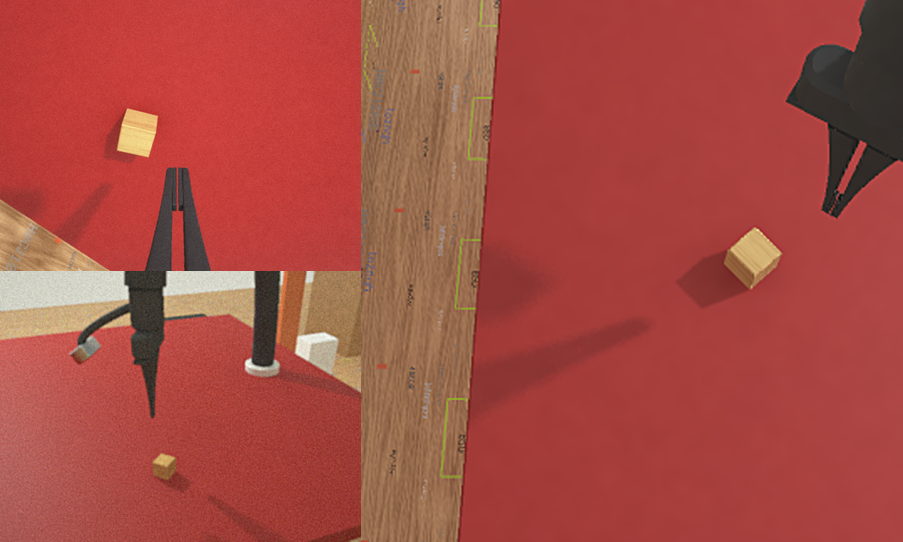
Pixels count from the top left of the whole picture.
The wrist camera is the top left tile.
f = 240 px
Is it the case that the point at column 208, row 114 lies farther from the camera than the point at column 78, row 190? No
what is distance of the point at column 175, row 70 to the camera 0.198 m
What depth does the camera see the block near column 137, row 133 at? 0.199 m
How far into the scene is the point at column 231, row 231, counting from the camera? 0.331 m
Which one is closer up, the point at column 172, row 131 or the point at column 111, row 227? The point at column 172, row 131
